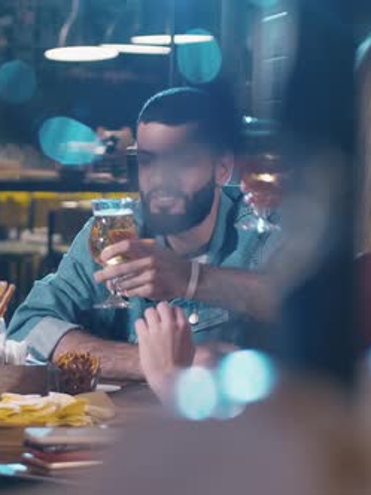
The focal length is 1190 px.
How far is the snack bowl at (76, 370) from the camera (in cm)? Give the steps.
Edge pixels: (53, 366), (99, 366)
Actual size ≈ 9.7 cm
Size in the image = 99 - 53 = 46 px
Distance from the camera = focal length × actual size / size in the image = 1190 × 9.7 / 46 = 250.9 cm
